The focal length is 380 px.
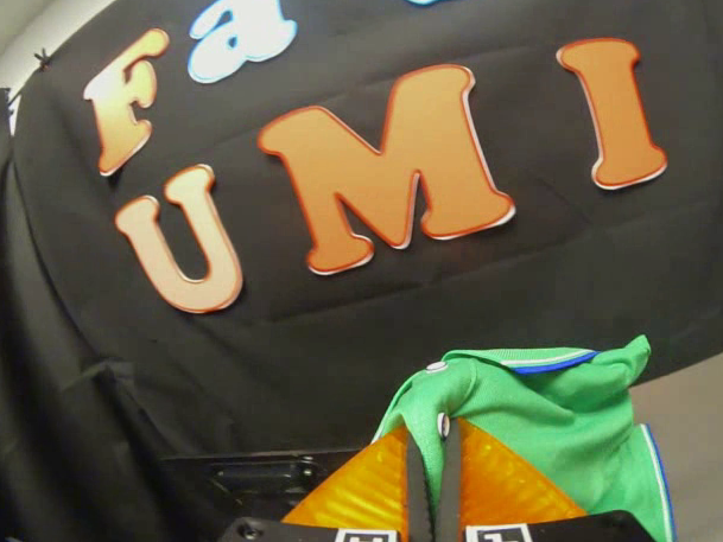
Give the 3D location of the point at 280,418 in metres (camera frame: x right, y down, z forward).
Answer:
(-0.216, 0.417, 0.877)

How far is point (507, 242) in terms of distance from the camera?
613 millimetres

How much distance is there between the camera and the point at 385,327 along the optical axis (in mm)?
719

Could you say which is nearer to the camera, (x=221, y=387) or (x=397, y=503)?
(x=397, y=503)

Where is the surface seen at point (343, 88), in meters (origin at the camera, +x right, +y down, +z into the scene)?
(-0.044, -0.353, 0.581)

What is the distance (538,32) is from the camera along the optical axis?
1.548 ft

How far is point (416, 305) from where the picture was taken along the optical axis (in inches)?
27.11

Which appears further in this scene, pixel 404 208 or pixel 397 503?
pixel 404 208

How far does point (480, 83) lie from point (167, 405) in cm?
117.8

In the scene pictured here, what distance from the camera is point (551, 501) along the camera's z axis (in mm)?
80

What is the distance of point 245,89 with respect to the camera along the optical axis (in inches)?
24.53

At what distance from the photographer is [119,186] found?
0.766 metres

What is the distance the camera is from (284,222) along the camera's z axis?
69.0cm

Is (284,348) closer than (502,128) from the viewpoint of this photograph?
No

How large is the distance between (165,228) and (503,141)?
2.338ft

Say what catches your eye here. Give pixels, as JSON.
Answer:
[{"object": "green shirt", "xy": [565, 413]}]

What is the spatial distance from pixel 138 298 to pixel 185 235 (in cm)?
28.1

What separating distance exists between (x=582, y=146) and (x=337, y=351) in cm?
63.9
